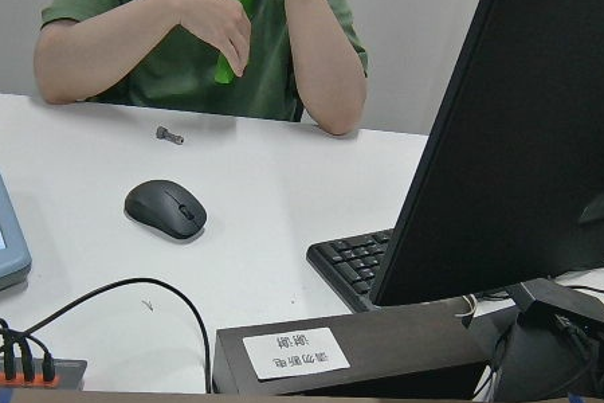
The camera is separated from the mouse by 72.9 cm.
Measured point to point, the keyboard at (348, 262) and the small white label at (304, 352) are 22.0 cm apart.
